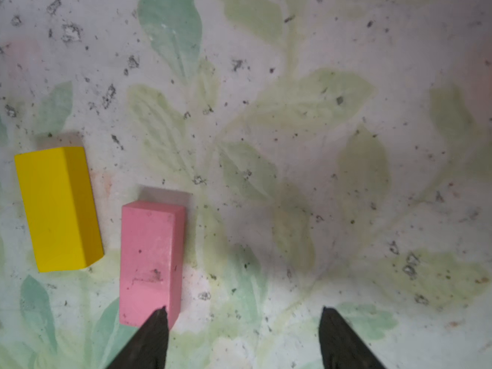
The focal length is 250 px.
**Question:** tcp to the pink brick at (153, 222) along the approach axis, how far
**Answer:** 4.0 cm.

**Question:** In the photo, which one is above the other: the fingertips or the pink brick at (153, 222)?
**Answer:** The pink brick at (153, 222).

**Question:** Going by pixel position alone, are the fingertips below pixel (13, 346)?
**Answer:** No.

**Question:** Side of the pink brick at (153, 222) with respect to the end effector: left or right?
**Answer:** Left.

